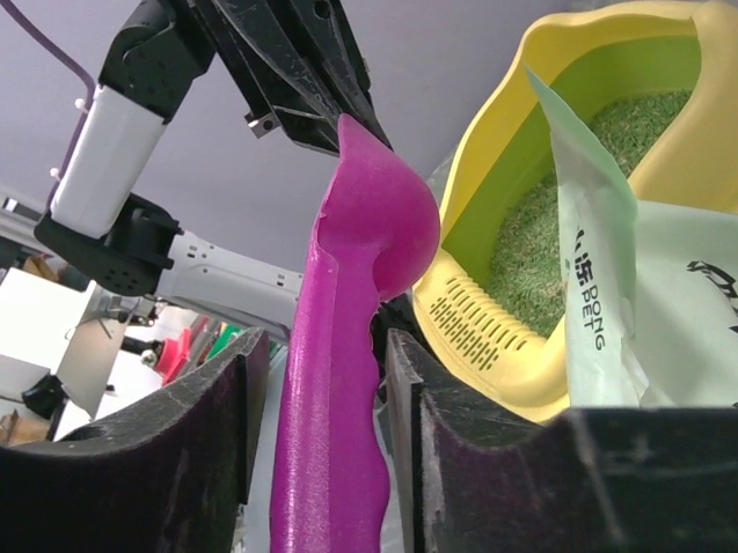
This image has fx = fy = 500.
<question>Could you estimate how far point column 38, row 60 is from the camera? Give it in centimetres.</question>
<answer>69.4 centimetres</answer>
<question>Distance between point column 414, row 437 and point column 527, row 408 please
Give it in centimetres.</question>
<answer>32.8 centimetres</answer>
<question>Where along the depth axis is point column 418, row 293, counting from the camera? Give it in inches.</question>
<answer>22.5 inches</answer>
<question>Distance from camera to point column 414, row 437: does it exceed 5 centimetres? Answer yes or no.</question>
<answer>Yes</answer>
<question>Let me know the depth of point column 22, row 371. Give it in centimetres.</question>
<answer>272.4 centimetres</answer>
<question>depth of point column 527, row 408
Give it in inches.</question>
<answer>15.8 inches</answer>
